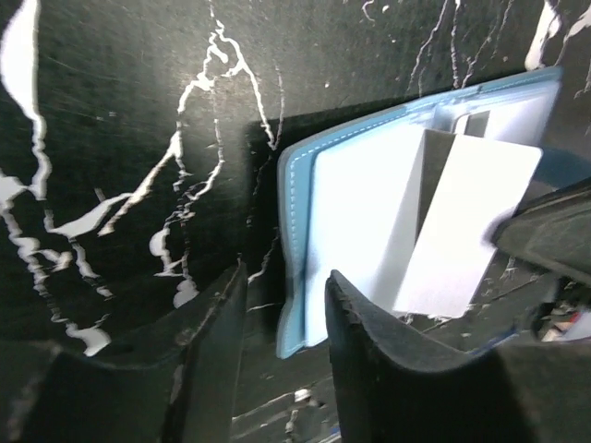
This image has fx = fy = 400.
Estimate the distance from the camera to the card holder @ x=512, y=101. Use cm. Answer: 16.8 cm
Which way is the card holder @ x=512, y=101 from the fingertips, left or right, and how far? Use cm. Answer: 9.7 cm to the right
